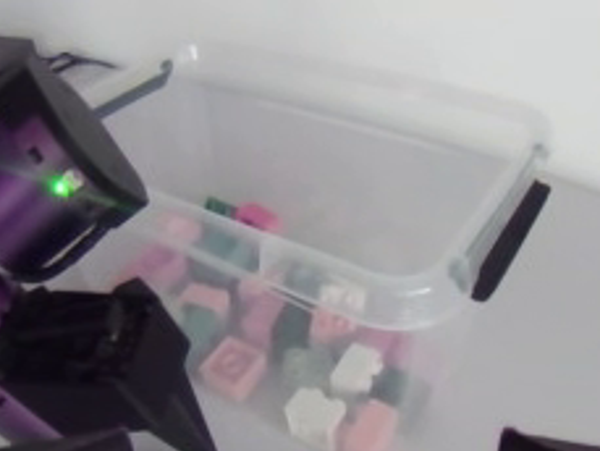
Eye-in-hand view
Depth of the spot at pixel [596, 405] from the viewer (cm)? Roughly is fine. It's roughly 36 cm from the lens.
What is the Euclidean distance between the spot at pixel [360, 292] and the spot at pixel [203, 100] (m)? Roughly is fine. The distance is about 0.29 m.
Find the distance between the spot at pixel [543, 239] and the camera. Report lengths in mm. Roughly 510 mm from the viewpoint.
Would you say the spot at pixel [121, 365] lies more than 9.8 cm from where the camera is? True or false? True.
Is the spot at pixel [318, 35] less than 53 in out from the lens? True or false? True.
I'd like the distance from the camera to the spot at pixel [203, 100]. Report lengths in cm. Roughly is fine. It's roughly 45 cm from the lens.
